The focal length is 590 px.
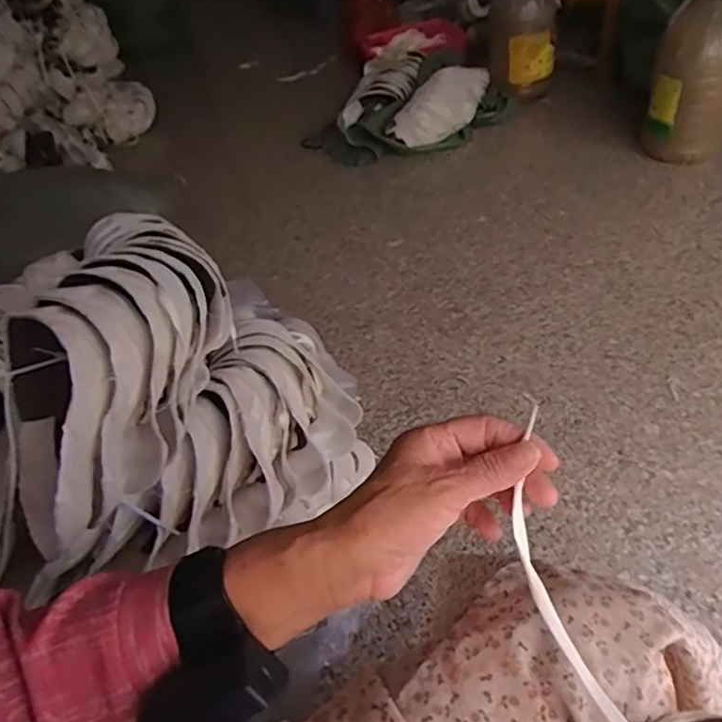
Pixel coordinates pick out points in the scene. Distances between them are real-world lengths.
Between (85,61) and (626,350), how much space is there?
4.221 ft

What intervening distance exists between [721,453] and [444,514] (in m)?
0.767

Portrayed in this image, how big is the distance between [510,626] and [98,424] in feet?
1.102

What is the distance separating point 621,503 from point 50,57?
4.432 ft

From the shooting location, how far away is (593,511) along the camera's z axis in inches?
33.18

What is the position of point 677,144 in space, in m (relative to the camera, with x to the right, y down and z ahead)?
(0.771, -0.528, 1.413)

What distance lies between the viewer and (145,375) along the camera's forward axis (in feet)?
1.646

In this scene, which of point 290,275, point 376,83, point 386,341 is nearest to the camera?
point 386,341

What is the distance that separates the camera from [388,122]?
5.091 feet

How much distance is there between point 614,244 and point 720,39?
0.523 metres

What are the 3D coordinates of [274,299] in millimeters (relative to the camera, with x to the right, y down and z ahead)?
(-189, -136, 1318)

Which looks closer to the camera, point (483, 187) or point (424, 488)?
point (424, 488)

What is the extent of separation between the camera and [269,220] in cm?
133.5

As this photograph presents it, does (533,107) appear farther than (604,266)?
Yes

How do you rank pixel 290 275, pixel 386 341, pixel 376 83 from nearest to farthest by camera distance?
pixel 386 341, pixel 290 275, pixel 376 83

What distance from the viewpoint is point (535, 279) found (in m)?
1.198

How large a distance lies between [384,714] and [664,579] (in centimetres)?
59.5

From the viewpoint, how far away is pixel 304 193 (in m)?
1.411

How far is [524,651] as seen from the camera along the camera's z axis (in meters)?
0.325

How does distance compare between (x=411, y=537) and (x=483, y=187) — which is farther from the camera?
(x=483, y=187)

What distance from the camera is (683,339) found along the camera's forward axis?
104.2cm

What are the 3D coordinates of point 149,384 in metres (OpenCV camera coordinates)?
(-0.179, 0.020, 0.511)

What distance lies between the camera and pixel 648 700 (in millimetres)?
314
